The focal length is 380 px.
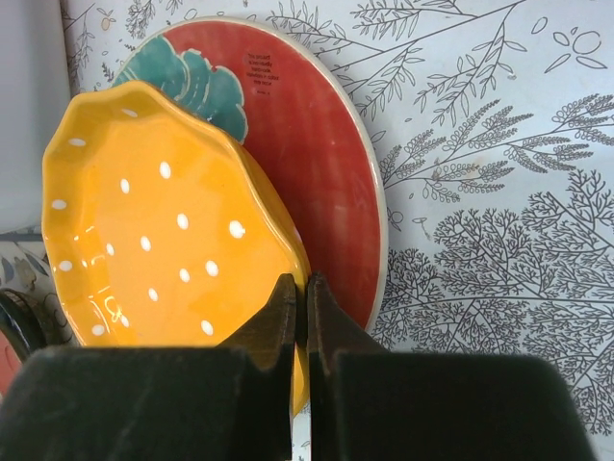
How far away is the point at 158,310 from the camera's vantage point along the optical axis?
0.22m

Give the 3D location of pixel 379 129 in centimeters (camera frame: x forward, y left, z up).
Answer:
(18.0, -3.5, 4.8)

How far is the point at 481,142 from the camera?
16.0 cm

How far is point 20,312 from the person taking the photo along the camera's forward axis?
1.021ft

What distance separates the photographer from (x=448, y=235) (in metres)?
0.17

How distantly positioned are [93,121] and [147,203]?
1.87 inches

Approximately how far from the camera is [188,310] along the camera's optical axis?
0.20 m

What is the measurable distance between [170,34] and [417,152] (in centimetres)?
14.3

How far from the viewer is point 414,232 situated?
0.589ft

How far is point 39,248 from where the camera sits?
1.071 ft

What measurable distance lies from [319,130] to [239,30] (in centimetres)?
6.3

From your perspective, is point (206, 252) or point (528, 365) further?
point (206, 252)

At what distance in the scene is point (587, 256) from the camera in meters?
0.15

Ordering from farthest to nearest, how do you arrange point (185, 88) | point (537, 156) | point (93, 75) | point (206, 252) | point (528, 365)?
point (93, 75), point (185, 88), point (206, 252), point (537, 156), point (528, 365)

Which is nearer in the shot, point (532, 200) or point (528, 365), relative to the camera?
point (528, 365)

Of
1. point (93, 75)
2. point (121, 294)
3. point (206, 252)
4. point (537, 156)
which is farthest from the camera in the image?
point (93, 75)

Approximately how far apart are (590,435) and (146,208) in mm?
229

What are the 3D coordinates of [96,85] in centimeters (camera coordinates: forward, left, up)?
(27.9, 15.6, 10.8)

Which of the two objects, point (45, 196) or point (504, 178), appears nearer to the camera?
point (504, 178)

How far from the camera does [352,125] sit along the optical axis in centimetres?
15.8

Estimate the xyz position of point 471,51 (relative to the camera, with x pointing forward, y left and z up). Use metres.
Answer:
(0.156, -0.068, 0.074)

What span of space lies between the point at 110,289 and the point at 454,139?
0.22 meters

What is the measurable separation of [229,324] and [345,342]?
0.11 metres
